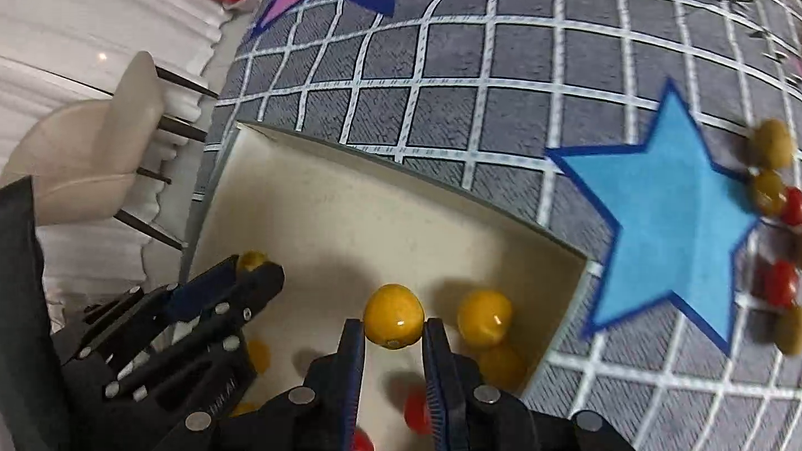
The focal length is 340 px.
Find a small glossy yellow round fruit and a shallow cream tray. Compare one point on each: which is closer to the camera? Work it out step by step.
Small glossy yellow round fruit: at (394, 312), depth ≈ 11.7 cm
Shallow cream tray: at (348, 222), depth ≈ 18.9 cm
Comparison: 11.7 < 18.9
Answer: small glossy yellow round fruit
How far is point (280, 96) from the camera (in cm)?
22.5
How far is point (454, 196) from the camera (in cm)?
14.0
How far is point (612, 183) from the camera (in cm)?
13.3
